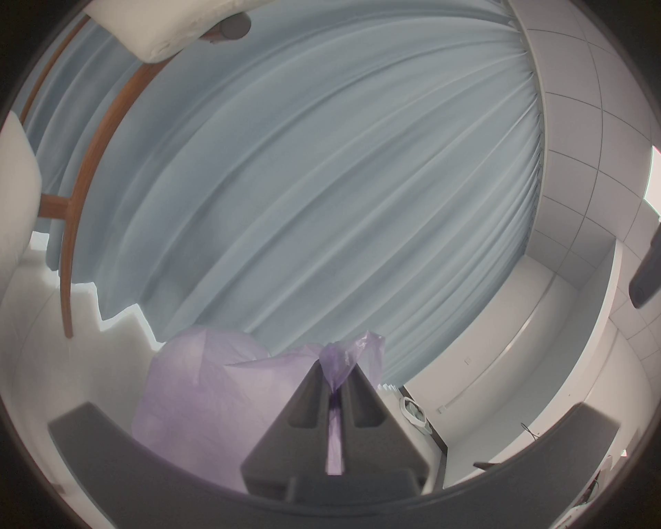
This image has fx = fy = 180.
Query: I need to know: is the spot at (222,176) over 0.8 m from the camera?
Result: no
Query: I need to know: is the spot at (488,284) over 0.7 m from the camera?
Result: yes
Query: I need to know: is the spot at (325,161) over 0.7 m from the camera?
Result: no
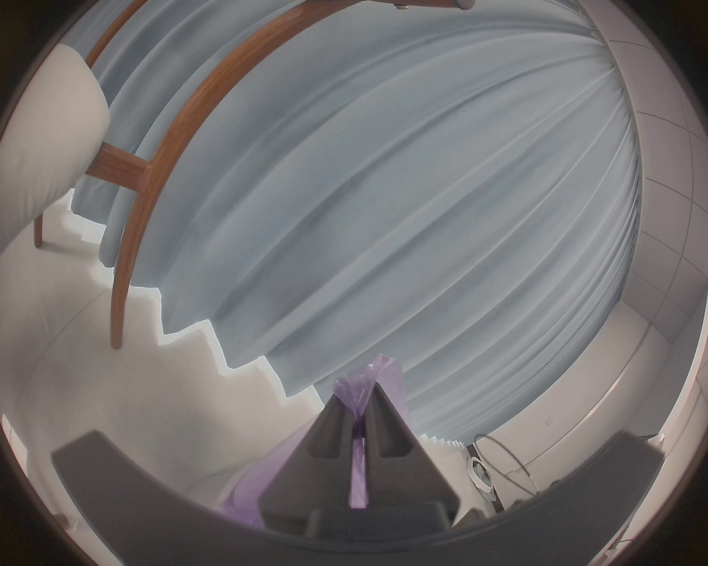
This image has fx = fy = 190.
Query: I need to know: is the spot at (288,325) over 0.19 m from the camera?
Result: yes
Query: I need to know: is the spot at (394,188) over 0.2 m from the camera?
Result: yes
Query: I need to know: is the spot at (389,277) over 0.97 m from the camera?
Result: no
